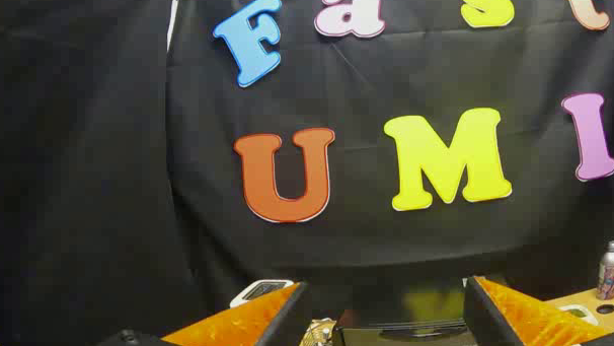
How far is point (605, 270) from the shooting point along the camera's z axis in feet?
1.545

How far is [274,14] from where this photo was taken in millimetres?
963

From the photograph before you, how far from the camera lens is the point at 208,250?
100.3cm

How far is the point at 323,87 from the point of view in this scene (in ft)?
3.049

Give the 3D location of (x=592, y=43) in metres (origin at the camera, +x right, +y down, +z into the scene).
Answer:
(0.856, -0.453, 0.630)

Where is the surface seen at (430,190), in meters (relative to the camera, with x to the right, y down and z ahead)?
(0.324, 0.056, 0.816)

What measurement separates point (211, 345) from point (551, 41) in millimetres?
1097

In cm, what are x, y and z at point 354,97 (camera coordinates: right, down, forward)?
(13.2, -24.6, 90.7)

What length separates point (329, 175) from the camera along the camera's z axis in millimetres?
896

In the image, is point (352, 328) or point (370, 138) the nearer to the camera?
point (352, 328)

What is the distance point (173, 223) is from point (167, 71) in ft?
1.891

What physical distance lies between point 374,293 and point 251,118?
2.246 ft

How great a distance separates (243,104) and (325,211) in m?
0.450

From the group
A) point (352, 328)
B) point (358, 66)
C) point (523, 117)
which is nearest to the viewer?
point (352, 328)

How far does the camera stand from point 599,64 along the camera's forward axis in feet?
2.035

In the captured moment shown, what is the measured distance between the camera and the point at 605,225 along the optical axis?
2.062 ft

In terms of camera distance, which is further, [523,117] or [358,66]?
[358,66]

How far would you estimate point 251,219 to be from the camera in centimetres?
95.2

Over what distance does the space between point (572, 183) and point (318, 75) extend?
0.831 m

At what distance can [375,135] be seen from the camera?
0.886 meters

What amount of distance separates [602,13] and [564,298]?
1024mm

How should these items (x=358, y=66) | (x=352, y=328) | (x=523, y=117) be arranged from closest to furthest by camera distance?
(x=352, y=328) → (x=523, y=117) → (x=358, y=66)

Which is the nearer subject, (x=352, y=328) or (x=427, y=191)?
(x=352, y=328)
